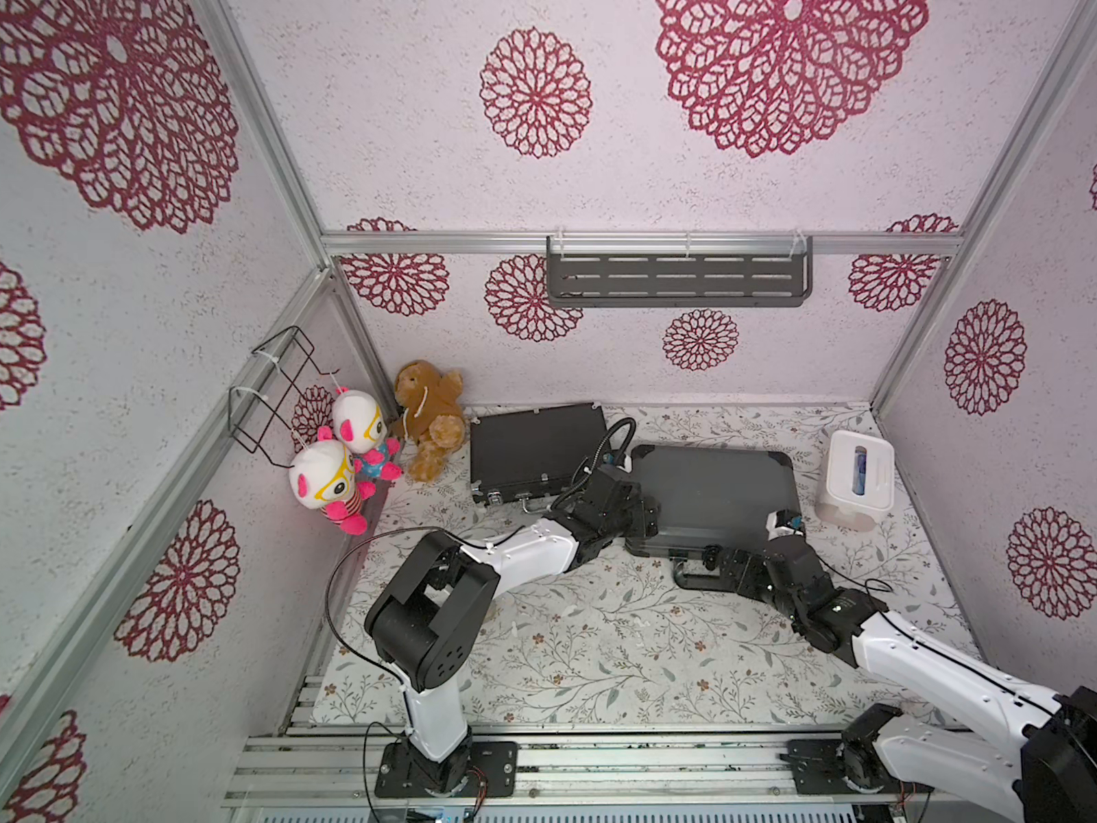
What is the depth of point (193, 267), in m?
0.68
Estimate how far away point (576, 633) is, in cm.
88.9
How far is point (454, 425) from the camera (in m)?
1.00
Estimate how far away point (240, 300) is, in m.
0.77
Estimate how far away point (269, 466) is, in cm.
75.7
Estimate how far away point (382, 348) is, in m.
1.15
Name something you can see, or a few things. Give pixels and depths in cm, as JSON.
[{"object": "brown teddy bear", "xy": [432, 411], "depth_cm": 111.4}, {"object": "black flat poker case", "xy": [523, 454], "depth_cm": 108.7}, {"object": "white tissue box", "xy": [856, 481], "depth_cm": 102.2}]
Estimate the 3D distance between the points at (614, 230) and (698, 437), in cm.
48.6
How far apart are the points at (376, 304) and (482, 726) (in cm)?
83.5
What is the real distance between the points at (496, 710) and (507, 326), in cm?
75.3
